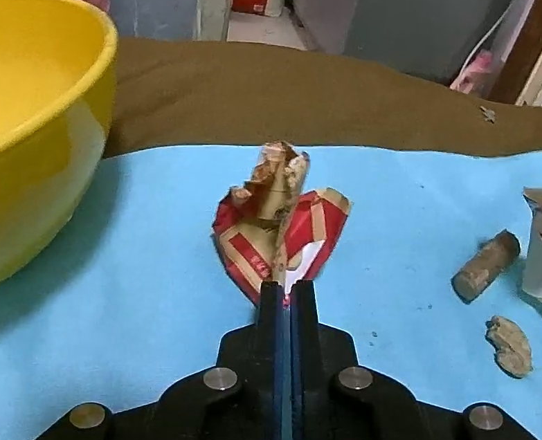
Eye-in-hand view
Which of these two is further from the camera: the surface at x=393, y=59, the surface at x=478, y=346? Reply in plain English.
Answer: The surface at x=393, y=59 is further.
Please tell me the depth of the surface at x=363, y=135 as seen from the camera. Reply in plain English.
Answer: About 18.9 cm from the camera.
How far does the surface at x=8, y=333 sit from the surface at x=393, y=59? Reply in plain English.
Answer: My estimate is 117.0 cm.
How far back from the lens is the surface at x=12, y=43? Reply in plain English.
Answer: The depth is 14.6 cm.
